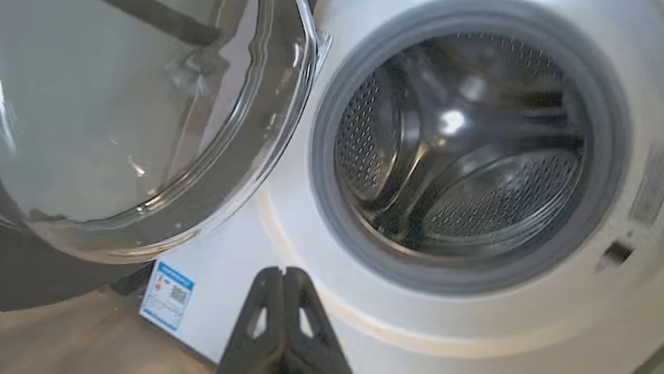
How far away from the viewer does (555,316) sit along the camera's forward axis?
0.57m

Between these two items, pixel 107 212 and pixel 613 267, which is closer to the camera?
pixel 107 212

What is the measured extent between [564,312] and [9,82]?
61.3cm

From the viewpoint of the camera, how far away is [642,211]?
20.44 inches

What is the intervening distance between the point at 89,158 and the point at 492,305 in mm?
499

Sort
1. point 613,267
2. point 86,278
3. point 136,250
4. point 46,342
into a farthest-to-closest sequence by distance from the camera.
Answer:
point 46,342 → point 613,267 → point 86,278 → point 136,250

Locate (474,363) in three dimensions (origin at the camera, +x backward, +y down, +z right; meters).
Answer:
(-0.595, 0.234, 0.192)

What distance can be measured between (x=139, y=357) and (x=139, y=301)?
134 mm

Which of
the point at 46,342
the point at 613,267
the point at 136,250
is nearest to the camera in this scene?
the point at 136,250

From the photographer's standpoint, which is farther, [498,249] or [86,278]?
[498,249]

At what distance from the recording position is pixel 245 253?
645mm

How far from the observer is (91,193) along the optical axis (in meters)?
0.38

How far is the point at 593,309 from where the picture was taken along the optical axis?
549 millimetres

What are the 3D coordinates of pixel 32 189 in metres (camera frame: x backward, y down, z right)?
(-0.326, 0.000, -0.228)

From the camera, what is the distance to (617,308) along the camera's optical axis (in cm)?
53.3

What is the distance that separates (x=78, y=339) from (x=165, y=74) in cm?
51.8

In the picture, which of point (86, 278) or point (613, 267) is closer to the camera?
point (86, 278)

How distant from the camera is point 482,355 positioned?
58.9cm

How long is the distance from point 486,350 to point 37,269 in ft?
1.74

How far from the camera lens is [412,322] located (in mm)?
621

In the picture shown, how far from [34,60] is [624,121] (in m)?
0.55

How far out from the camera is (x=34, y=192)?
1.079 ft

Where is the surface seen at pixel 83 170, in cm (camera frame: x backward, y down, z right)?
(-36.3, -1.5, -20.7)
